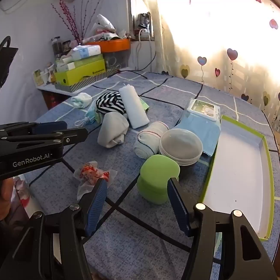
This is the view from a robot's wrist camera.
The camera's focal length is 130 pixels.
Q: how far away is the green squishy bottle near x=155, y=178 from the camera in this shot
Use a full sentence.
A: Along the camera's viewing axis, the green squishy bottle near x=155, y=178 is 154 millimeters out.
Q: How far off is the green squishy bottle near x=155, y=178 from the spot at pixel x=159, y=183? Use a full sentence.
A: The distance separating the spot at pixel x=159, y=183 and the green squishy bottle near x=155, y=178 is roughly 8 millimeters.
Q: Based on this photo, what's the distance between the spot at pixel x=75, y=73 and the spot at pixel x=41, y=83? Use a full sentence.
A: A string stretched from the spot at pixel x=75, y=73 to the spot at pixel x=41, y=83 would measure 576 millimeters.
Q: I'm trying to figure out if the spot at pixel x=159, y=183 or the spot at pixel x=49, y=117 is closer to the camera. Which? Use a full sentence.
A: When the spot at pixel x=159, y=183 and the spot at pixel x=49, y=117 are compared by distance to the camera, the closer is the spot at pixel x=159, y=183.
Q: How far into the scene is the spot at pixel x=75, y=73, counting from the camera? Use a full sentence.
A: The image puts the spot at pixel x=75, y=73 at a depth of 553 millimeters.
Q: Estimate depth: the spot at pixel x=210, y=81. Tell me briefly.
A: The spot at pixel x=210, y=81 sits 557 millimeters from the camera.
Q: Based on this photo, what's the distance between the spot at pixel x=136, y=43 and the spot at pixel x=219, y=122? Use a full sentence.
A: In the real scene, the spot at pixel x=136, y=43 and the spot at pixel x=219, y=122 are separated by 786 millimeters, point to point.
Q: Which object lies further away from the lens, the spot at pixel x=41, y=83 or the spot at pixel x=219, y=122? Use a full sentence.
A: Between the spot at pixel x=41, y=83 and the spot at pixel x=219, y=122, the object deeper in the scene is the spot at pixel x=41, y=83.
